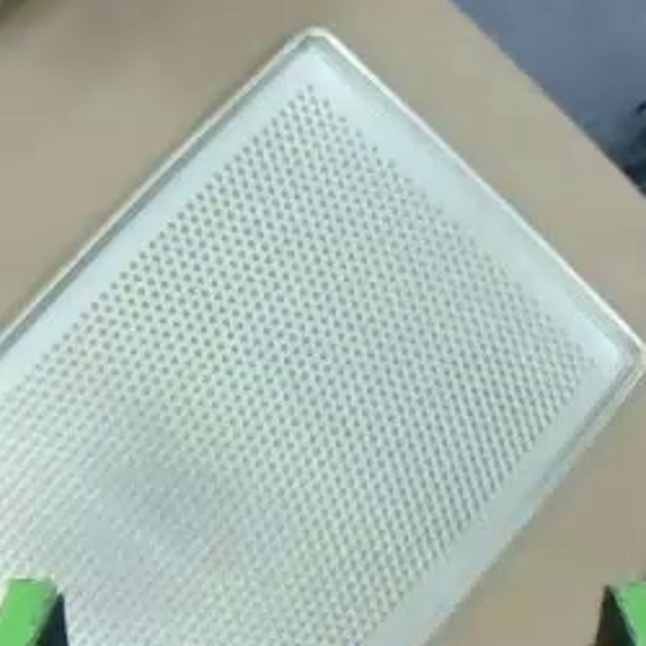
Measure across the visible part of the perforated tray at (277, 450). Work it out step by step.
Physical size ≈ 30.7 cm
Edges: (73, 265), (453, 608)
Size in pixels = sqrt((453 - 73)^2 + (608 - 265)^2) = 512 px
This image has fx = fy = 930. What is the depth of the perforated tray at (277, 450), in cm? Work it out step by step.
Distance from the camera = focal length * physical size / size in pixels = 930 * 30.7 / 512 = 55.8 cm
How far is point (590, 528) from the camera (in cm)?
58.4
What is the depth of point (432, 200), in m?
0.574
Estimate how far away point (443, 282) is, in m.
0.573
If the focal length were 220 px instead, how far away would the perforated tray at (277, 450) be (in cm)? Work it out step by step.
Distance from the camera = focal length * physical size / size in pixels = 220 * 30.7 / 512 = 13.2 cm
